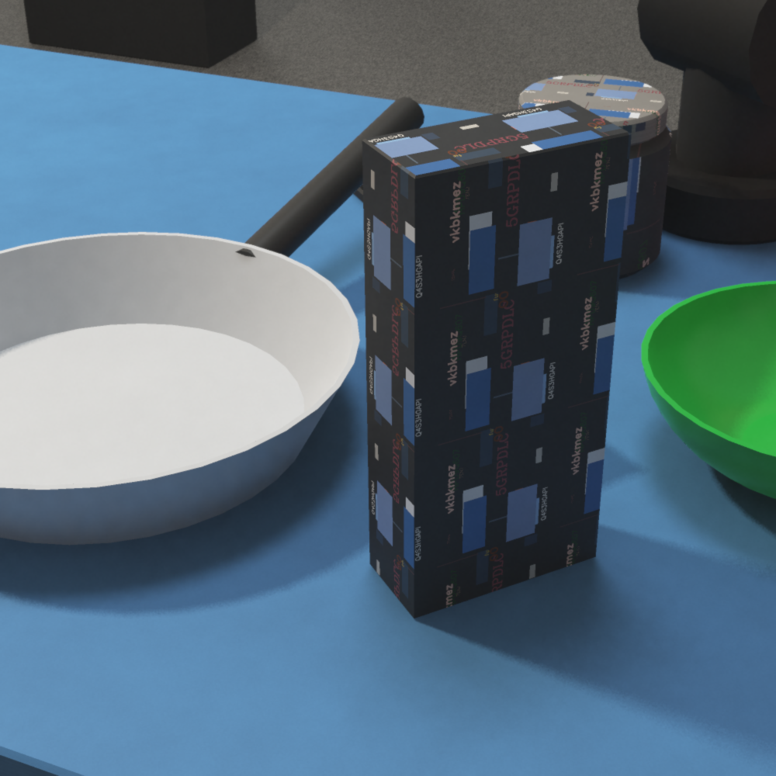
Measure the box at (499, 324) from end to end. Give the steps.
Physical span ≈ 18.8 cm
Opposite edges: (496, 114), (504, 587)
Apparent span = √((504 - 496)² + (587 - 114)²) = 473 px
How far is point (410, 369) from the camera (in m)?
0.497
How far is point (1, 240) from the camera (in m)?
0.857
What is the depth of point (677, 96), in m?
3.084
